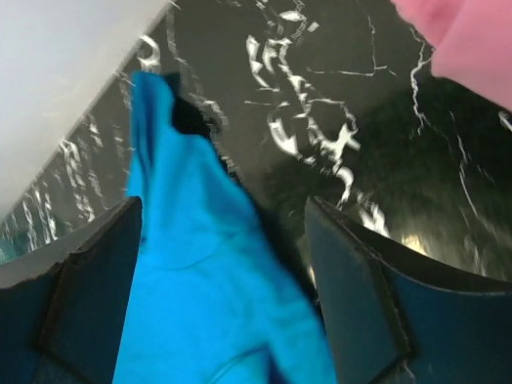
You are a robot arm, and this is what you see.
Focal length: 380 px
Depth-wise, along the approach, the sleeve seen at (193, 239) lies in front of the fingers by 61 mm.
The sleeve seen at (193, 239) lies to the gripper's left.
